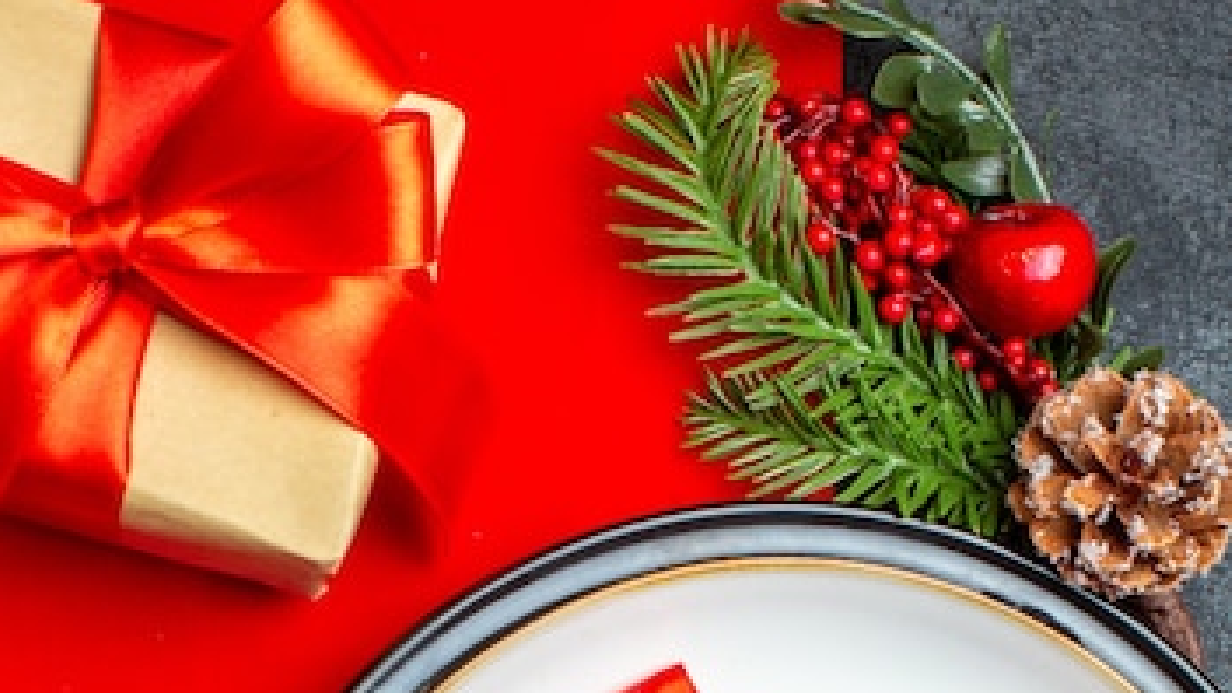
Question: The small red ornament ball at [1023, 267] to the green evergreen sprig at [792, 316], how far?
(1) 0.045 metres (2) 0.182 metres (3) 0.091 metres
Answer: 1

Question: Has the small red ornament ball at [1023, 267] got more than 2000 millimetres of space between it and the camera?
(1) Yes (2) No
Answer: 2

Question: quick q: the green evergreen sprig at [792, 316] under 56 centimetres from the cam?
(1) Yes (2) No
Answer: 2

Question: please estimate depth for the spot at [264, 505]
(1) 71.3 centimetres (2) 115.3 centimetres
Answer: 1

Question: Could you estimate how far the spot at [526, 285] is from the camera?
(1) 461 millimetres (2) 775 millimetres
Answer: 2

